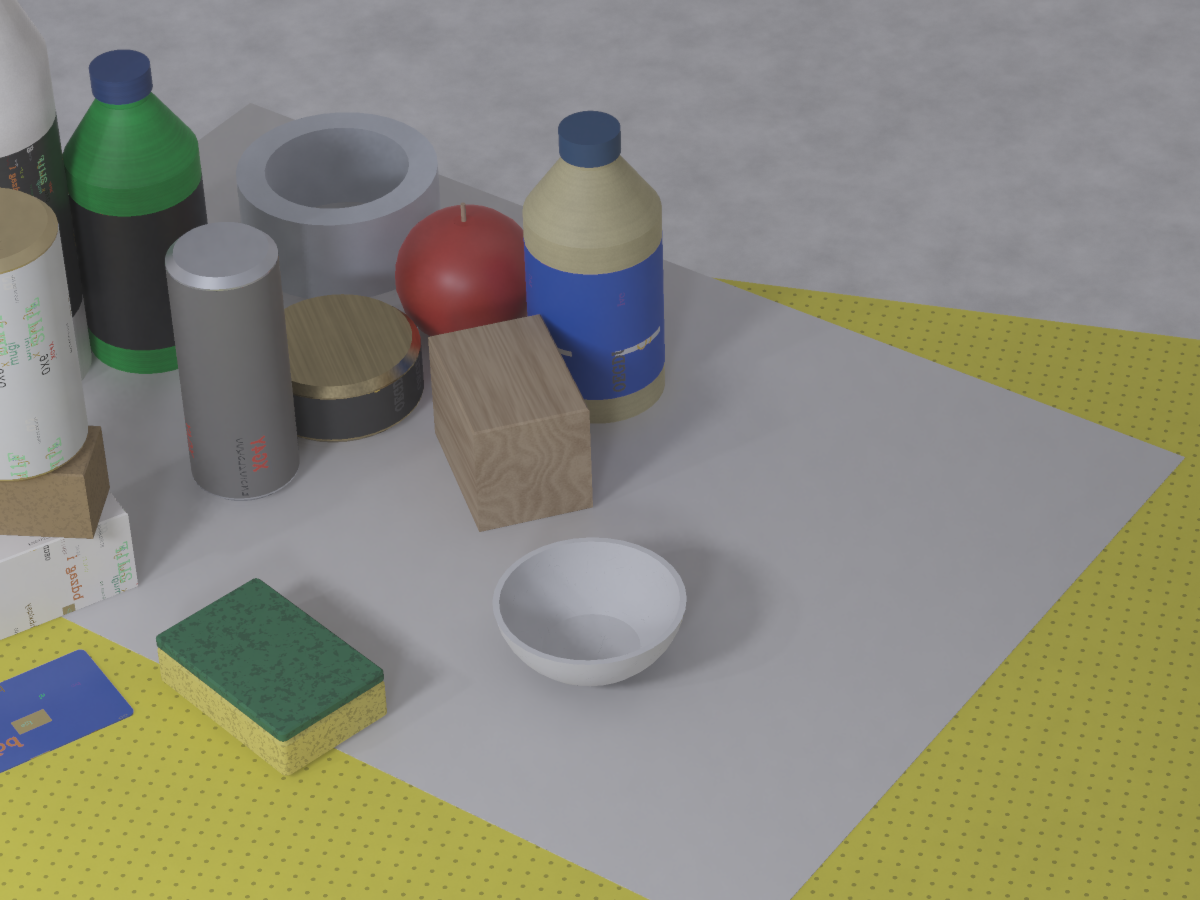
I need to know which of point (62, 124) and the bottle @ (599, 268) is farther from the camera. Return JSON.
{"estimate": "point (62, 124)"}

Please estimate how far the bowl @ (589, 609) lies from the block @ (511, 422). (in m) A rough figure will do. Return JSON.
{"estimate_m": 0.1}

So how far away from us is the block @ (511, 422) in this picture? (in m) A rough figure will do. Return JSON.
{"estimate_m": 1.7}

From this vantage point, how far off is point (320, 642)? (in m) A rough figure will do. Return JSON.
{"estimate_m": 1.6}

